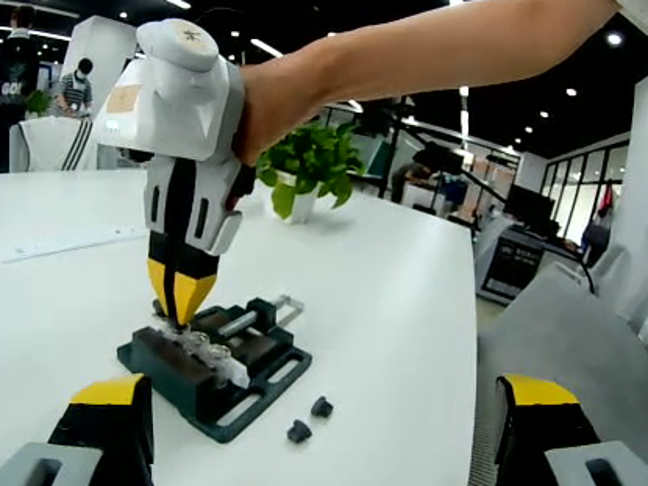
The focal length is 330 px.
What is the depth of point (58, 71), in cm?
396.4
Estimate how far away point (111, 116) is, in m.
0.139
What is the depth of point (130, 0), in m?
3.536
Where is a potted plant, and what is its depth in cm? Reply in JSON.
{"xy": [308, 166], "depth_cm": 81.7}
